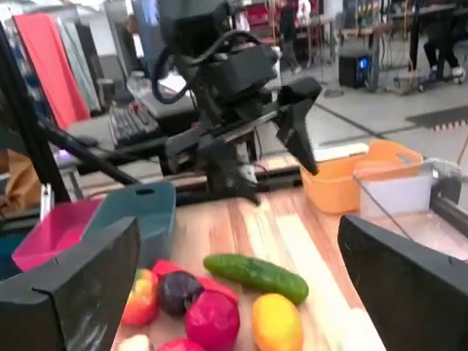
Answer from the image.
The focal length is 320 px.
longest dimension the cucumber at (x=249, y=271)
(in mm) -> 158 millimeters
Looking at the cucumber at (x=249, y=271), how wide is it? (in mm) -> 41 millimeters
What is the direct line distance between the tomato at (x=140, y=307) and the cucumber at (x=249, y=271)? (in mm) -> 155 millimeters
